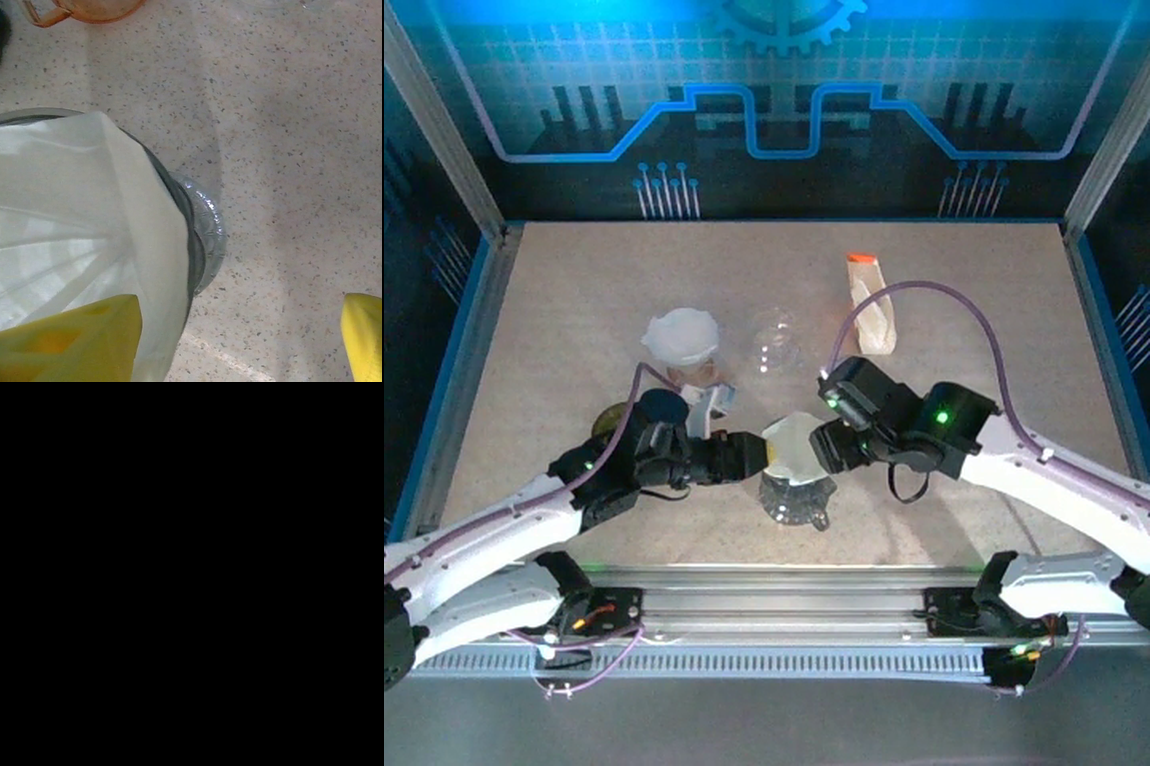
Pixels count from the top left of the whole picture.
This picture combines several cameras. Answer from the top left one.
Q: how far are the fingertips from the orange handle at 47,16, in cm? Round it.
28

